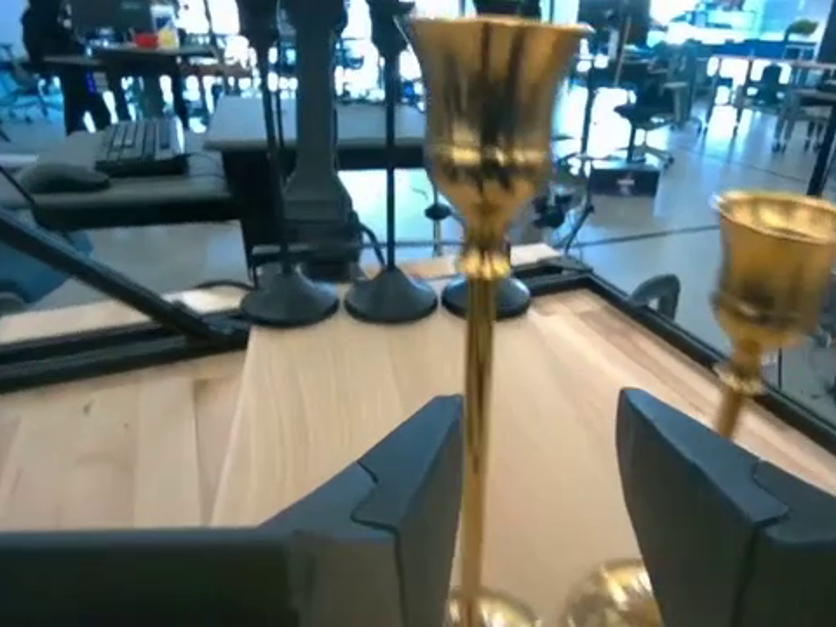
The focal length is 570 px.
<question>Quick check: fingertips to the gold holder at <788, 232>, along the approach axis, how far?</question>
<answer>Roughly 3.0 cm.</answer>
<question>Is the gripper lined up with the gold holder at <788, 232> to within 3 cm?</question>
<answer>no</answer>
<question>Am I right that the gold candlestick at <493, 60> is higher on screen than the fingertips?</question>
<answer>Yes.</answer>
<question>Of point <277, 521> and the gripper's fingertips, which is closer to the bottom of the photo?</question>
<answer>Point <277, 521> is closer to the bottom edge than the gripper's fingertips.</answer>
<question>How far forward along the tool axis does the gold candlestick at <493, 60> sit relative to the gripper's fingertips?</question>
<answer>Looks like 0.6 cm.</answer>
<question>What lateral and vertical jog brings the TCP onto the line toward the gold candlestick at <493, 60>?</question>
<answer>Slide 1.0 cm left and 6.3 cm up.</answer>
